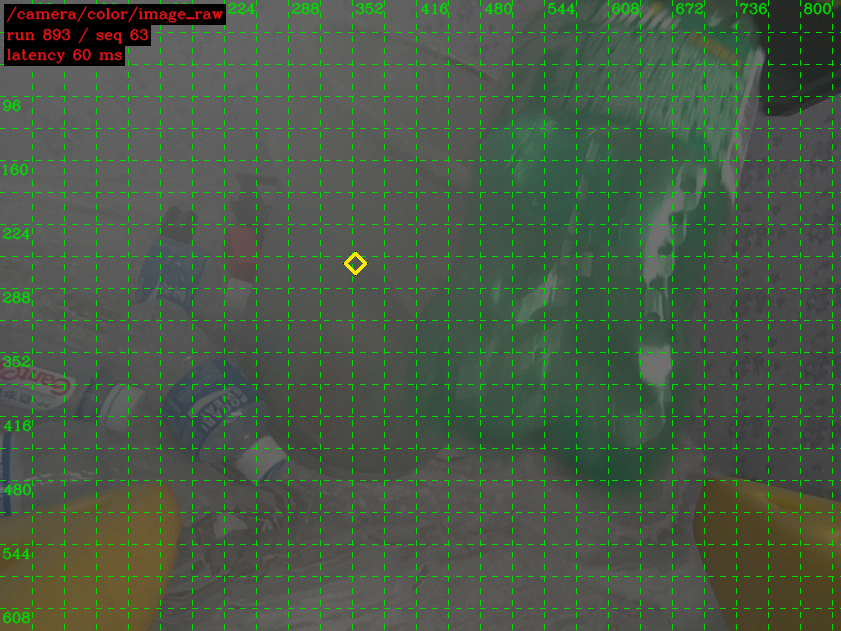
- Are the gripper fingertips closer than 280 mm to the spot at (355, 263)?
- Yes.
